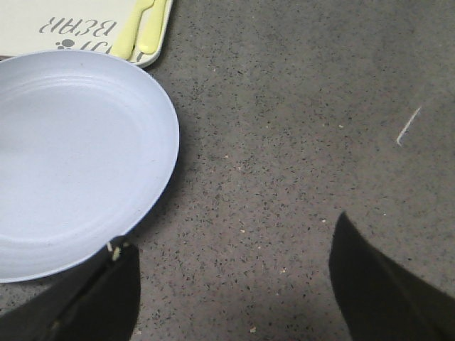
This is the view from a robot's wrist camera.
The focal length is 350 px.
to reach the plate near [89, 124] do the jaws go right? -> No.
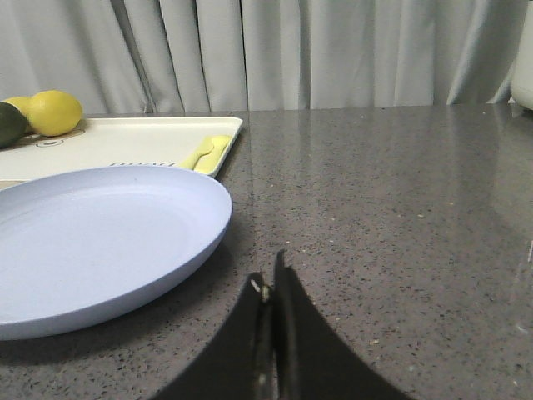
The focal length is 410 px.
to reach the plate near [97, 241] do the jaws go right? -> No.
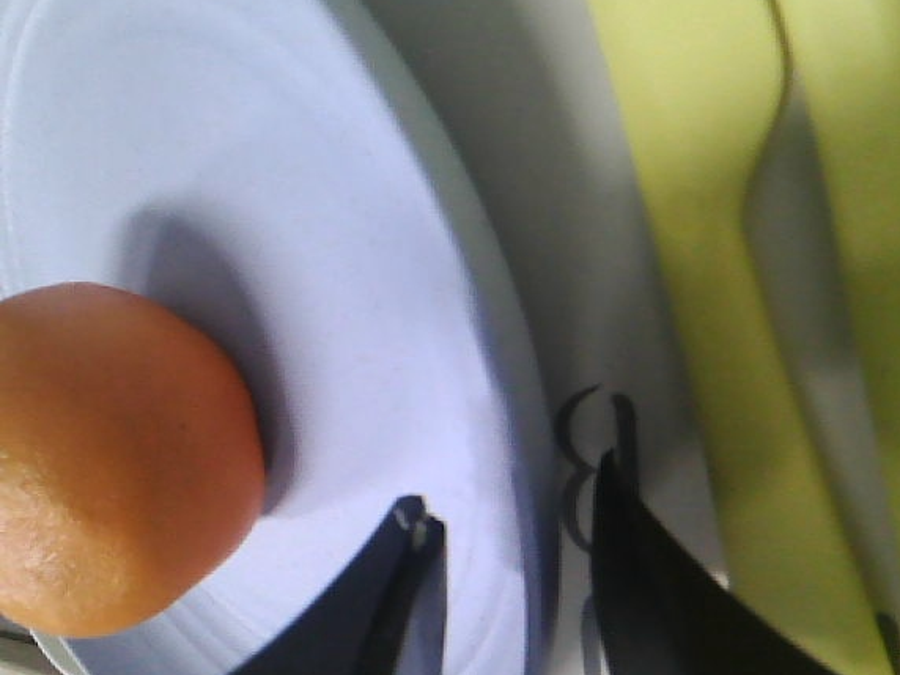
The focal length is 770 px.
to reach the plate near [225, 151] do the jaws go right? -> No.
